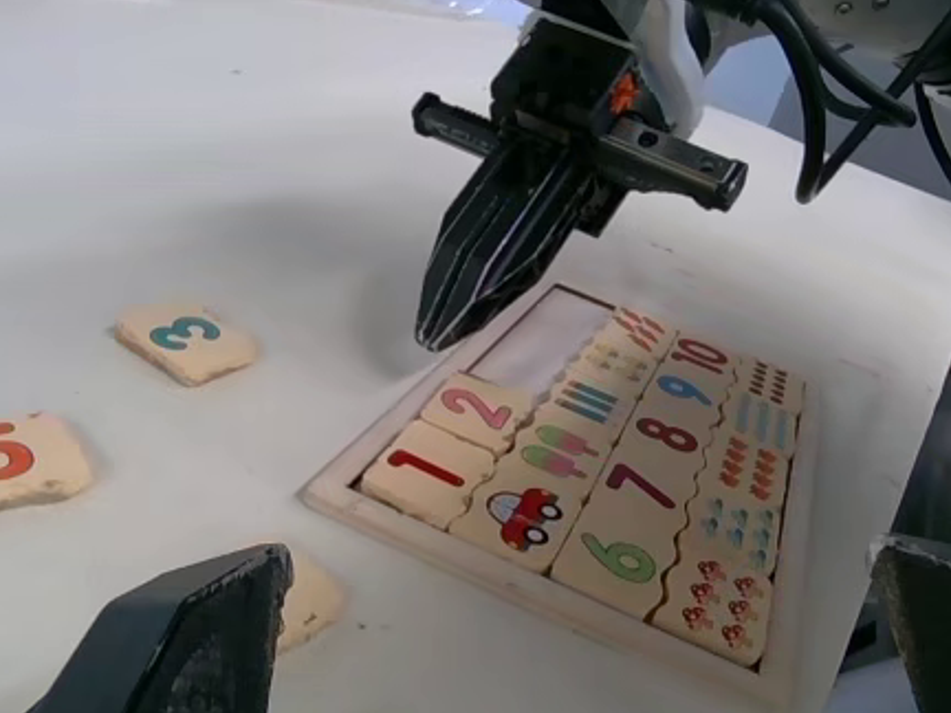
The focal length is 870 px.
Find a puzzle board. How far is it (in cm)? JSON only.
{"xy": [597, 463], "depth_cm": 26.6}
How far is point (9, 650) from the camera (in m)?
0.17
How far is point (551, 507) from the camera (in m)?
0.24
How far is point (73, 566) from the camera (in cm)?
18.6
